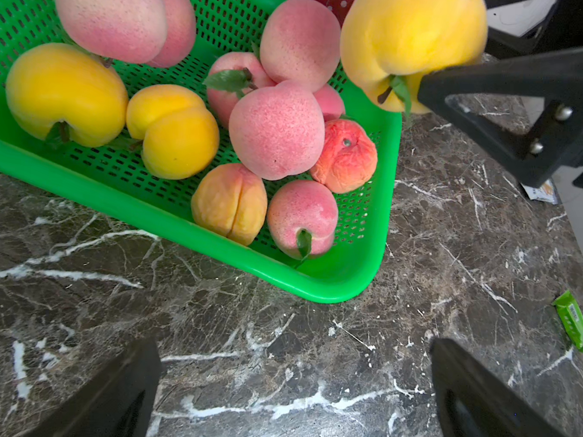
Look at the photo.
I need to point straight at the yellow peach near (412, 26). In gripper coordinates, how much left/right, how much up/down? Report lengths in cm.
Shift 6 cm to the right and 9 cm up.
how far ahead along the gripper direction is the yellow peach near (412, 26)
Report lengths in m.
About 0.10 m.
